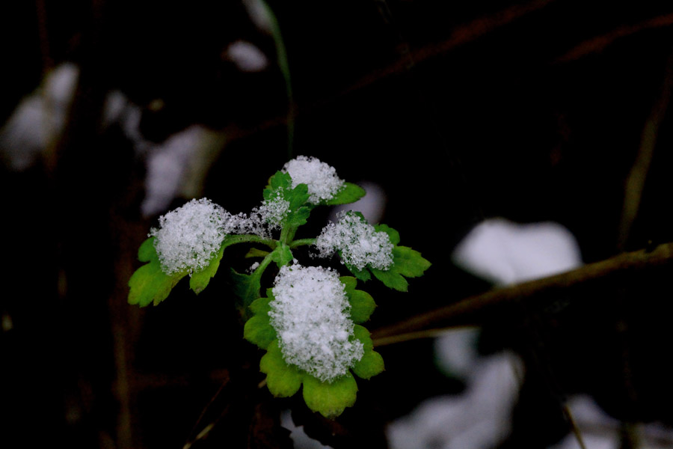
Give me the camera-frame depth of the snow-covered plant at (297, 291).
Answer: 8.3 centimetres
